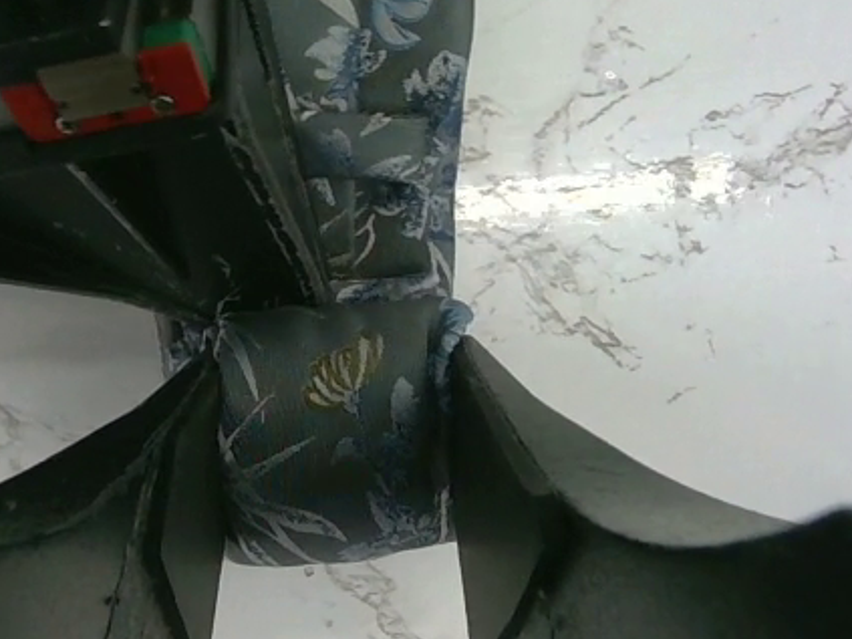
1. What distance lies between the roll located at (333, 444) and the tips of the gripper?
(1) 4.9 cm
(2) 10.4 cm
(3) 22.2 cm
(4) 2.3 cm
(4) 2.3 cm
